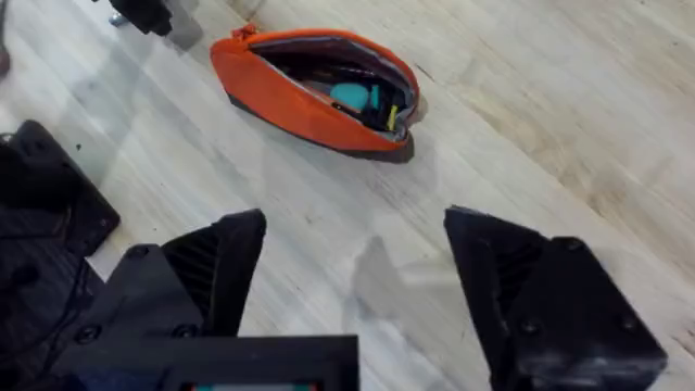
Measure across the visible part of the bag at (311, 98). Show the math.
True size ~ 11.3 cm
Edge pixels: (299, 137), (334, 30)
Size in the image = sqrt((334 - 299)**2 + (137 - 30)**2) = 113 px
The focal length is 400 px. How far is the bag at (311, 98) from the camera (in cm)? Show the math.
Depth = focal length * true size / size in the image = 400 * 11.3 / 113 = 40.0 cm
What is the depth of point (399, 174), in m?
0.436
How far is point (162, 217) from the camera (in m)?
0.488
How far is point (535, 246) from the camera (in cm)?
14.2
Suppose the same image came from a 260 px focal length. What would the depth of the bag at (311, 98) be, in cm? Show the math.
Depth = focal length * true size / size in the image = 260 * 11.3 / 113 = 26.0 cm
